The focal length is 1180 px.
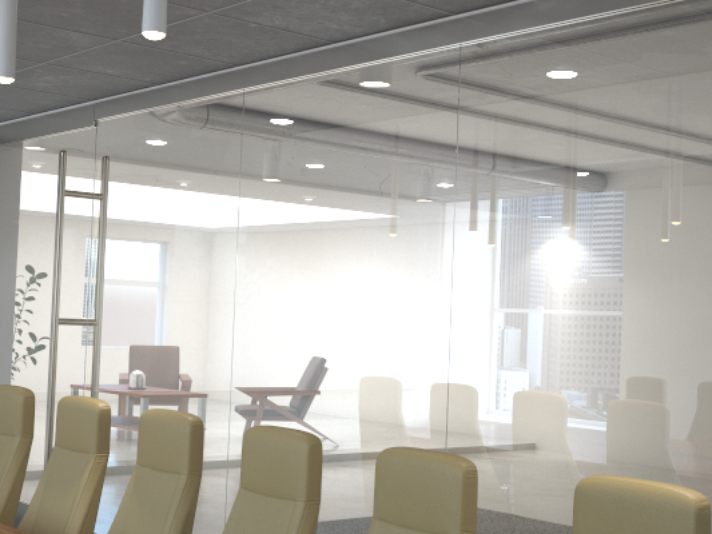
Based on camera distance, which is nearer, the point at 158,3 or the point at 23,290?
the point at 158,3

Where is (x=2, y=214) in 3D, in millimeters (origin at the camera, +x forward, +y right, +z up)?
(10667, -3203, 477)

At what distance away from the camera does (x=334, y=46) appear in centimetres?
720

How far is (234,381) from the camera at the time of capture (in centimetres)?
781

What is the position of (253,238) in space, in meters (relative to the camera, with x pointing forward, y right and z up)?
(7.75, -0.67, 0.19)

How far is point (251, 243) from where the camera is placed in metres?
7.75

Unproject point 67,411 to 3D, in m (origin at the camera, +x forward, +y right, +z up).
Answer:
(5.81, -1.42, -0.71)

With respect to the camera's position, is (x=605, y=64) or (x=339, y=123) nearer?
(x=605, y=64)

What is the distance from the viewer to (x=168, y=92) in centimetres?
858

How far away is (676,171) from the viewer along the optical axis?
5.35m

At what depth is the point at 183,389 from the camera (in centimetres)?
826

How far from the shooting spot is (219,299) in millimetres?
7991

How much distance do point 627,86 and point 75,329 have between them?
545cm

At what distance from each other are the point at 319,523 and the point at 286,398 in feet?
2.66

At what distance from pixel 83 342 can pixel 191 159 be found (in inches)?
78.1

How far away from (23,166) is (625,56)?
6375 mm

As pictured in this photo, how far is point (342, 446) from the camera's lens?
274 inches

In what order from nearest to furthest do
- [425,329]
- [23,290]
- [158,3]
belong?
[158,3] < [425,329] < [23,290]

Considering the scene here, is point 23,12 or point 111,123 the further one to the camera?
point 111,123

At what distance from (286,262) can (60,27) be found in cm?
197

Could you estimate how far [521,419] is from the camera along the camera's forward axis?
5.94m

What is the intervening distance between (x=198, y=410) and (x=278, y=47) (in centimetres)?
254

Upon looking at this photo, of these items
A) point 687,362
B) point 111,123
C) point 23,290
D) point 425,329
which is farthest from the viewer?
point 23,290
